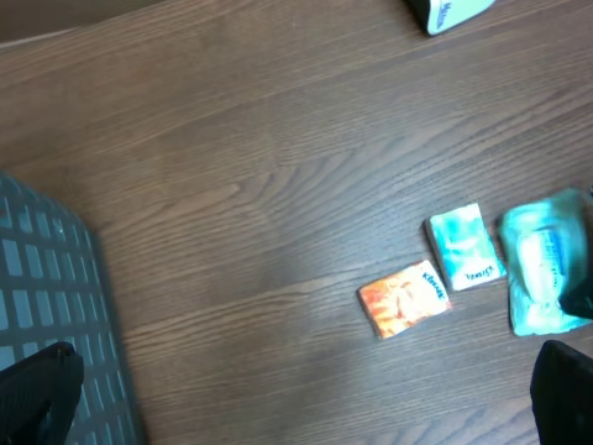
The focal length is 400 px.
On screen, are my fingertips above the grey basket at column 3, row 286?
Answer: no
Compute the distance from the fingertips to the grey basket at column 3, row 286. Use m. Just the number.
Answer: 0.244
